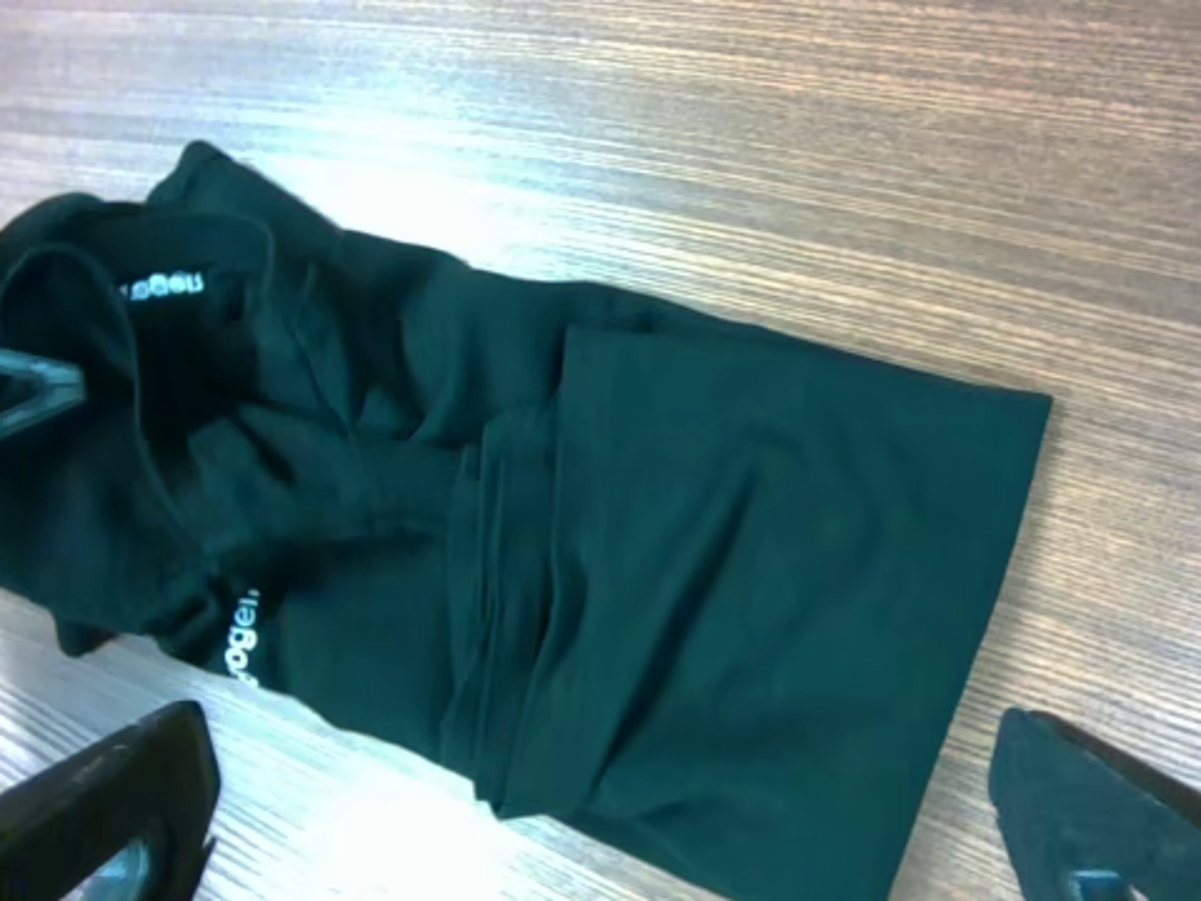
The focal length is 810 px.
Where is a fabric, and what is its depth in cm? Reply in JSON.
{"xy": [564, 524], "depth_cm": 29.0}
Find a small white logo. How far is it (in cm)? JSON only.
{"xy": [186, 284], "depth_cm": 31.7}
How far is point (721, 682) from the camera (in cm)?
27.0
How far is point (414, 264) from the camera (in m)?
0.33
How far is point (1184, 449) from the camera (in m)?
0.24
